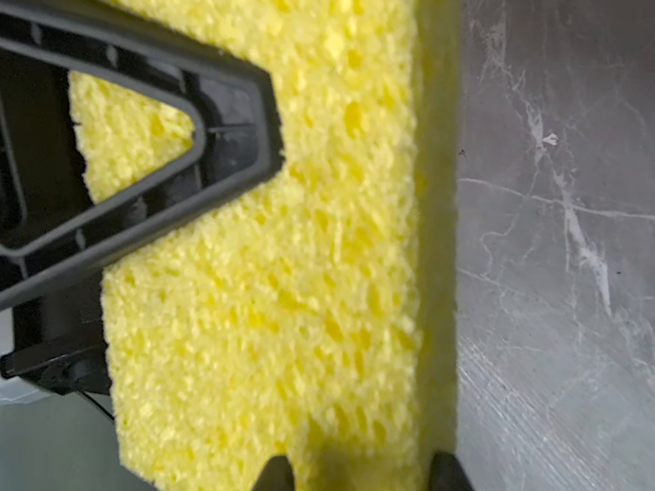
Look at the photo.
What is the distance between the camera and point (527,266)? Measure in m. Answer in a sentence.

Point (527,266) sits 0.295 m from the camera.

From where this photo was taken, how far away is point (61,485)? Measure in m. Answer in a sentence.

Point (61,485) is at a depth of 0.618 m.

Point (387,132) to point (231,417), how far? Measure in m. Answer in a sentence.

Point (387,132) and point (231,417) sit about 0.065 m from each other.

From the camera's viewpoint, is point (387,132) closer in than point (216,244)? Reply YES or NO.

YES

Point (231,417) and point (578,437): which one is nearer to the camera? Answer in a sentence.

Of point (231,417) and point (578,437), the lower depth value goes to point (231,417).

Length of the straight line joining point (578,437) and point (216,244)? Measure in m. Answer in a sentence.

The 3D distance between point (578,437) and point (216,244) comes to 0.236 m.

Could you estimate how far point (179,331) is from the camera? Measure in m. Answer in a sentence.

Relative to the camera, point (179,331) sits at a depth of 0.119 m.

